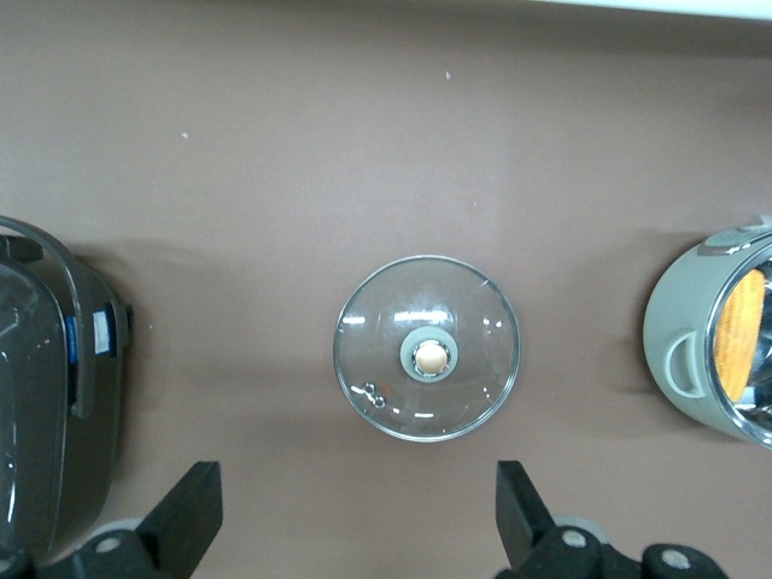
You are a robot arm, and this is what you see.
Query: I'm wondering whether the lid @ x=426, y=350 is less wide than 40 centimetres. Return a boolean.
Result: True
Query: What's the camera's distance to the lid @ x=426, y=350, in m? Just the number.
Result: 0.570
